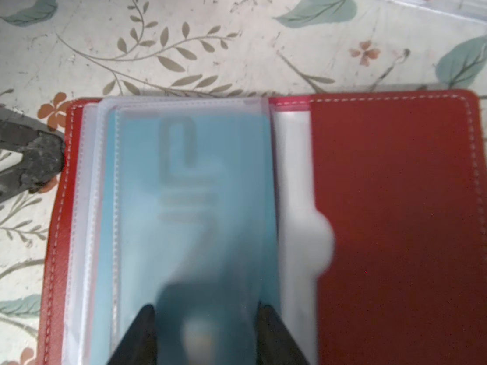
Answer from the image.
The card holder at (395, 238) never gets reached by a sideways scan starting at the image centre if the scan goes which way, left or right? left
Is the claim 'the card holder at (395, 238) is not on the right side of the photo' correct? no
